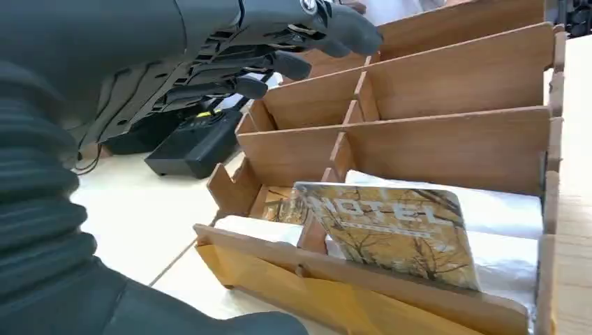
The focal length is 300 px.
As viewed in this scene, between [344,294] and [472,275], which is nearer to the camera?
[472,275]

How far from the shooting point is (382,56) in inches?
8.76

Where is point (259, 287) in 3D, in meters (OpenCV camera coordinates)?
(-0.025, 0.084, 0.215)

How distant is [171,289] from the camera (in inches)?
11.09

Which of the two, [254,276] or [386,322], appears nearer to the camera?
[386,322]

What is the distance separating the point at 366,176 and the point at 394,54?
9.9cm

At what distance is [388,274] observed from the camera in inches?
4.84

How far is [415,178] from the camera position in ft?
0.600

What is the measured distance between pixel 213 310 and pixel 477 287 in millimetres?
201

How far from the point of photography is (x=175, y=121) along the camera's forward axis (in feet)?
2.693

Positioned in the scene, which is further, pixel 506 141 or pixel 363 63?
pixel 363 63

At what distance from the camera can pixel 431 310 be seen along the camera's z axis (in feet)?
0.389

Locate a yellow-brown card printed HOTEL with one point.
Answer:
(391, 230)

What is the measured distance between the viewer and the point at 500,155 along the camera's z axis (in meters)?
0.149

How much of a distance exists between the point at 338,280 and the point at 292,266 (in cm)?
3.0

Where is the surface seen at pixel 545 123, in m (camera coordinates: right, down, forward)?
(0.109, -0.020, 0.131)

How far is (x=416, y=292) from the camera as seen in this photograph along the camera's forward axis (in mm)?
118

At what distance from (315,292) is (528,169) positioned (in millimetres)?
124
